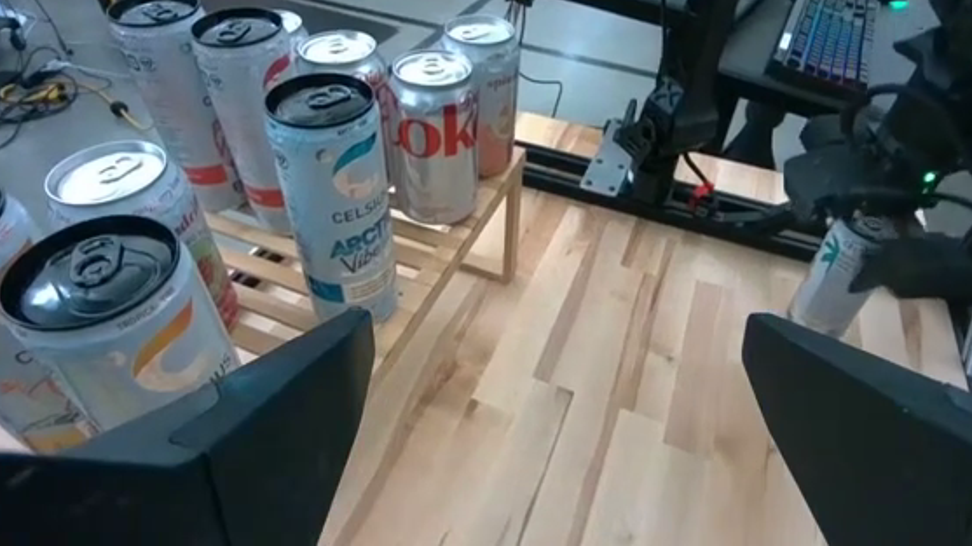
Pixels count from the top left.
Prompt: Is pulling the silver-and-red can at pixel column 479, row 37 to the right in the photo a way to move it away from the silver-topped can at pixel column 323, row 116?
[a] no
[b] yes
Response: [b]

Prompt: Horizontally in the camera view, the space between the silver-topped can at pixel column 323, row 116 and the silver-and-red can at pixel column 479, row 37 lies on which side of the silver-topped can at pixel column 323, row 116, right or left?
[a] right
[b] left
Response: [a]

